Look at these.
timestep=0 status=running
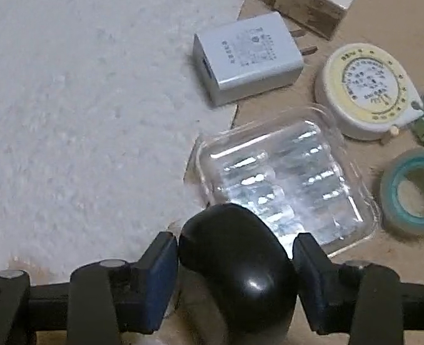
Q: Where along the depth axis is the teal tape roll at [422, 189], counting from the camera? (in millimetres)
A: Approximately 230 millimetres.
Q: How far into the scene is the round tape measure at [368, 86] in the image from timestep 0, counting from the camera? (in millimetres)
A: Approximately 228 millimetres.
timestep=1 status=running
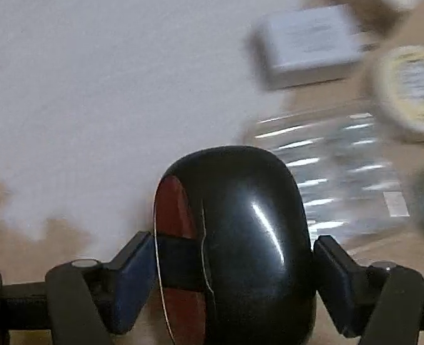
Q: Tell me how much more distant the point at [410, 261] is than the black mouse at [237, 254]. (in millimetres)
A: Approximately 77 millimetres.
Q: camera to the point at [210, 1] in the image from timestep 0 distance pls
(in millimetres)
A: Approximately 256 millimetres.
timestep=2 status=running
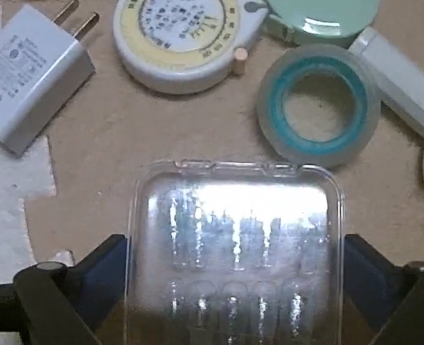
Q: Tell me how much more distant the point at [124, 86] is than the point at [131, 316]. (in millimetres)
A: Approximately 43 millimetres.
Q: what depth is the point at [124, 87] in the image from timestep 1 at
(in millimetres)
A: Approximately 233 millimetres.
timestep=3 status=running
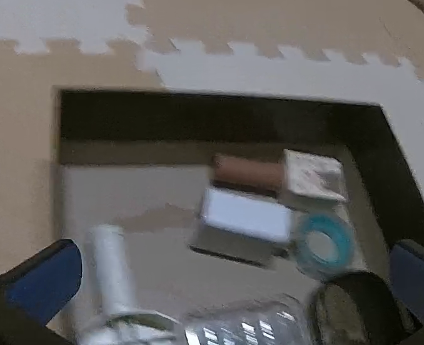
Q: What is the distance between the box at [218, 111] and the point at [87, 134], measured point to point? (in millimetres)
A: Approximately 73 millimetres.
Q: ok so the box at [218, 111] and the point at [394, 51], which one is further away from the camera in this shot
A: The point at [394, 51].
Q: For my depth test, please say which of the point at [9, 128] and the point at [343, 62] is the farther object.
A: The point at [343, 62].
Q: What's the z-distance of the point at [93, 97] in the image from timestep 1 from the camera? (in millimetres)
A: Approximately 231 millimetres.
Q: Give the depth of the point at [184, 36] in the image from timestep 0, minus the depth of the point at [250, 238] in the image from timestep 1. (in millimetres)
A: 109 millimetres.
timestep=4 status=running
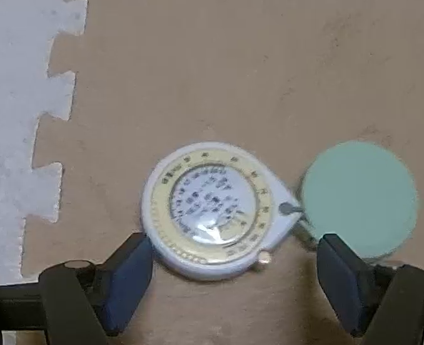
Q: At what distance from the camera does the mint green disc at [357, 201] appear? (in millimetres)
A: Approximately 177 millimetres.
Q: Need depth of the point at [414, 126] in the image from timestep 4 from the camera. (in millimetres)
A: Approximately 205 millimetres.
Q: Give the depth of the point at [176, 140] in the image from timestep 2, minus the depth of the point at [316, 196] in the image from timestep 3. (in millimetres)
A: -113 millimetres.
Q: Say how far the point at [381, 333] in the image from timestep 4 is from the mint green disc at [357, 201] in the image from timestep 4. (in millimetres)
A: Approximately 106 millimetres.
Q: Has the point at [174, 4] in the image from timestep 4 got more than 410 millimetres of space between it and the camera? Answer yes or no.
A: No.
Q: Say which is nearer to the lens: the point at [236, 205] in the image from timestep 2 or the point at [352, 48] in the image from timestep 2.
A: The point at [236, 205] in the image from timestep 2.
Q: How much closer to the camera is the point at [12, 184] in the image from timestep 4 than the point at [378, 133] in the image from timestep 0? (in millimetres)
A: 37 millimetres.
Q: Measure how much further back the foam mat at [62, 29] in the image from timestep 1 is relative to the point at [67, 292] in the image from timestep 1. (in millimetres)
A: Approximately 149 millimetres.
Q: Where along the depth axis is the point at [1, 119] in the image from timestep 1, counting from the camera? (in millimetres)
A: Approximately 225 millimetres.
